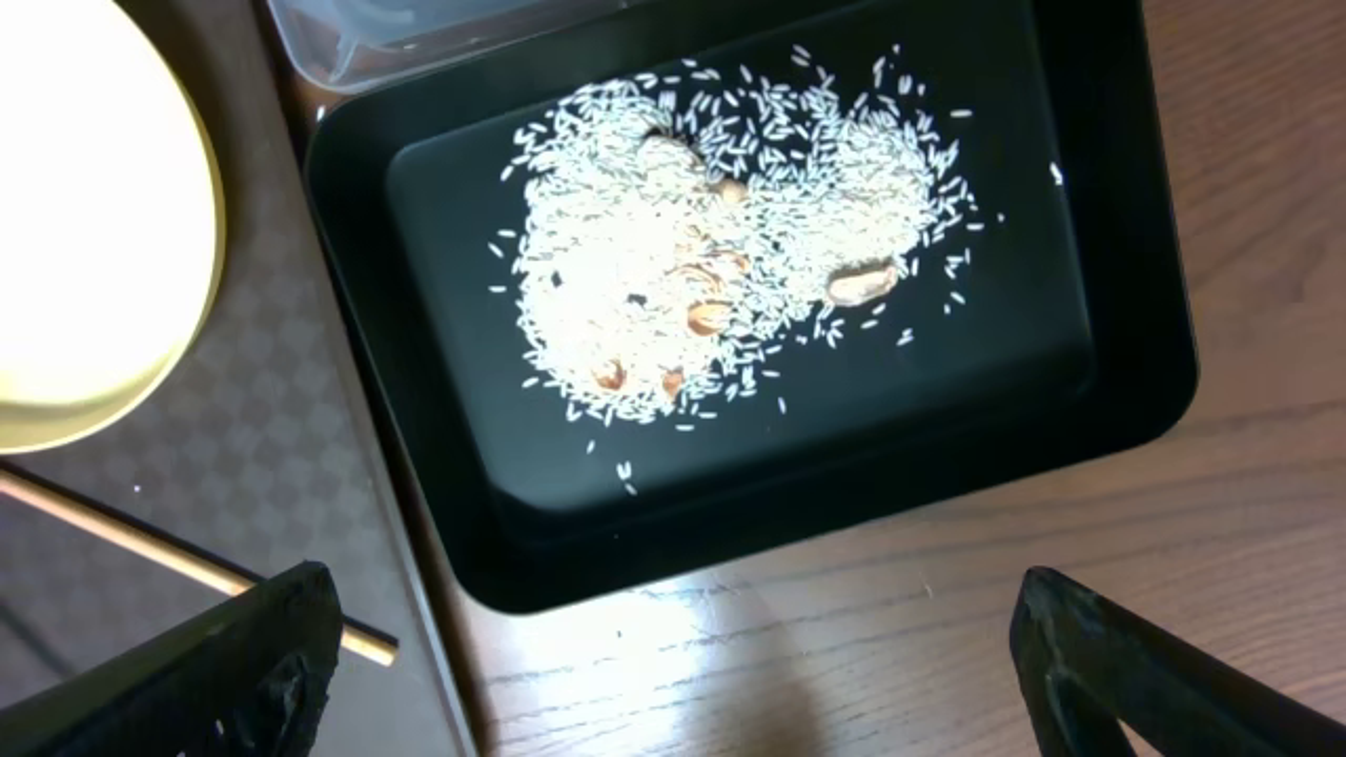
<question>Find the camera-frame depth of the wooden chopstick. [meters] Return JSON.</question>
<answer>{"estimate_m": 0.284}</answer>
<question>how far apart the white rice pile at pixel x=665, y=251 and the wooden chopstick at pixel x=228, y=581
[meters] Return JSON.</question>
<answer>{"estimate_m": 0.228}</answer>
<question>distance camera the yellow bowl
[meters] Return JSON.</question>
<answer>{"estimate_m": 0.258}</answer>
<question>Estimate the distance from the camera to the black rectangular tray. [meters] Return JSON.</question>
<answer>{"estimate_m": 0.269}</answer>
